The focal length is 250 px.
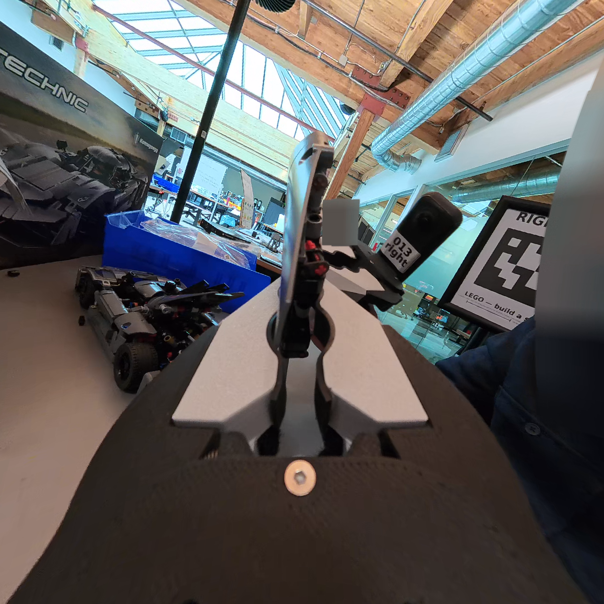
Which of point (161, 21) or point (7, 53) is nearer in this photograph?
point (7, 53)

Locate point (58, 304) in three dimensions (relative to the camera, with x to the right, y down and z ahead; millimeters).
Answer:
(-302, 4, 314)

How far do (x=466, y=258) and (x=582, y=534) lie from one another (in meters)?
0.575

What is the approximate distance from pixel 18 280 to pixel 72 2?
25.978 ft

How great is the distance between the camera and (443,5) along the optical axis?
7.286 feet

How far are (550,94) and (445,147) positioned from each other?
1.489 metres

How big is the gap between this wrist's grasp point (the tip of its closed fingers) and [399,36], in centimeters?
442.7

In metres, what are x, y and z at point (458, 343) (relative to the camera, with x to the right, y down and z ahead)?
(2.635, 0.709, 4.276)

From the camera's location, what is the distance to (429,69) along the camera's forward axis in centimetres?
325.1

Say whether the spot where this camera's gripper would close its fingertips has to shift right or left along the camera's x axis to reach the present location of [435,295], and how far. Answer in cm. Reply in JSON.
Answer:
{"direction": "right", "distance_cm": 202.7}

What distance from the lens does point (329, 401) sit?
0.069 m

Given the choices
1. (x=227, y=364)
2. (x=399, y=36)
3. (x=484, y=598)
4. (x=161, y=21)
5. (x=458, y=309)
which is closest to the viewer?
(x=484, y=598)

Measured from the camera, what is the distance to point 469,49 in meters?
2.002

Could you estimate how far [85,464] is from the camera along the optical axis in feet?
0.573

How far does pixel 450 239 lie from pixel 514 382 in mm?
4179

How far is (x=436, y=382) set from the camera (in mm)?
73

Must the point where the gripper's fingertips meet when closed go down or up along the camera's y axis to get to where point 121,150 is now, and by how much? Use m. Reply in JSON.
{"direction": "up", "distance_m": 0.248}

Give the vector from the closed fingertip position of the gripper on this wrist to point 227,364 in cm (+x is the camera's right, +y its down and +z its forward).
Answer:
(-2.3, 3.5, -7.3)

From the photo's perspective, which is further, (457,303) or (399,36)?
(399,36)

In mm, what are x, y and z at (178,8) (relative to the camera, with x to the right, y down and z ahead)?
(-2119, -5058, 4360)

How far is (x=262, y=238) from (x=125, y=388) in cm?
278.2

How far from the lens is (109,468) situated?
54 millimetres

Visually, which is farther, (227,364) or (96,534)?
(227,364)

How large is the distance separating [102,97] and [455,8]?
374.8 cm

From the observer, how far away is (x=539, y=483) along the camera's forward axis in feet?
0.921

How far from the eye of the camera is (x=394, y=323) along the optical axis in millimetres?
4342

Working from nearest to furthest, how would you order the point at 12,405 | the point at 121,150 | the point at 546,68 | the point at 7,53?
the point at 12,405, the point at 7,53, the point at 121,150, the point at 546,68
